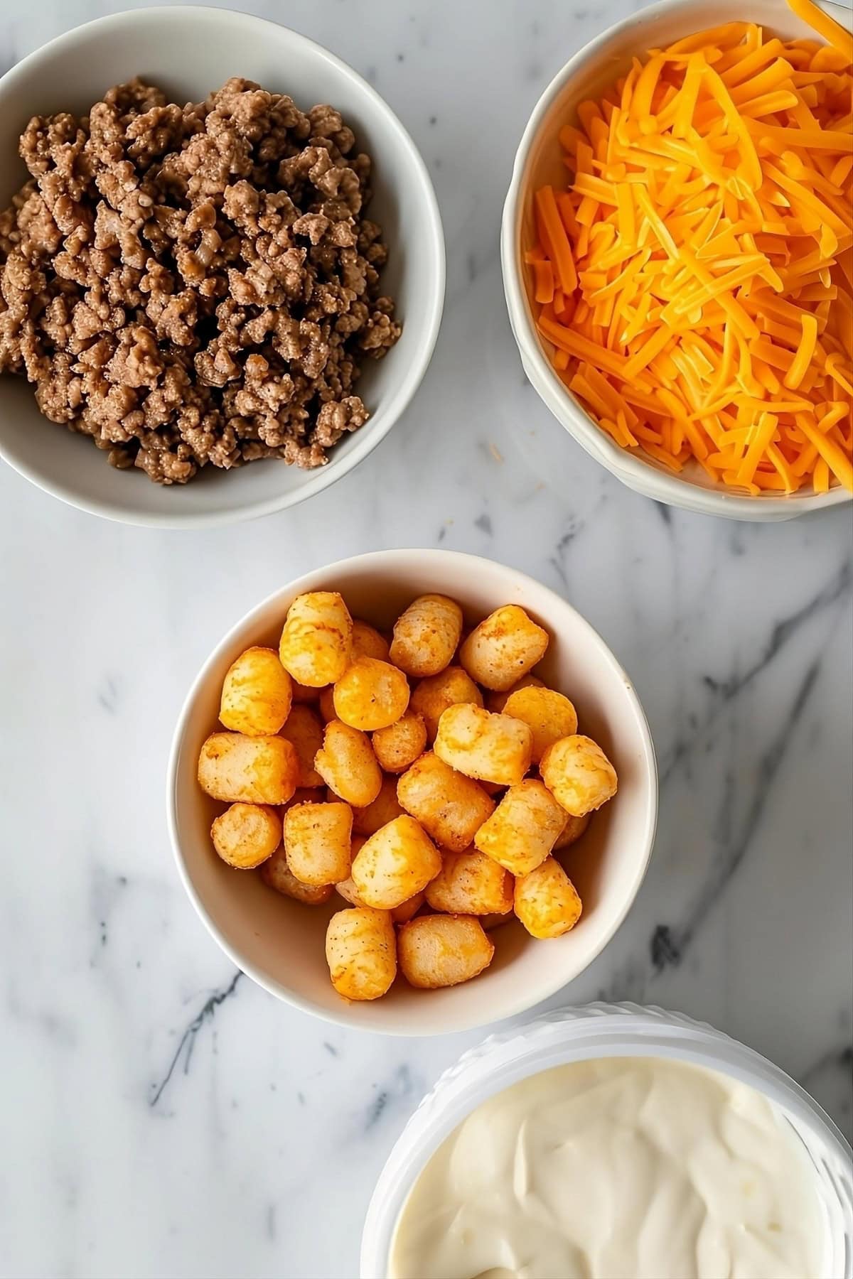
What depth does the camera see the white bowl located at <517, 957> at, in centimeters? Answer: 53.3 centimeters
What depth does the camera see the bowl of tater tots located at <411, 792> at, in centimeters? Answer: 52.0 centimeters
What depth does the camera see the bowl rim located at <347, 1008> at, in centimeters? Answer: 51.7 centimeters
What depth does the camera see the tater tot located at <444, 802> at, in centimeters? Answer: 51.7 centimeters
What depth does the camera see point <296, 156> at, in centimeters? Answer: 52.3 centimeters
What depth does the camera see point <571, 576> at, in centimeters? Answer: 59.1 centimeters
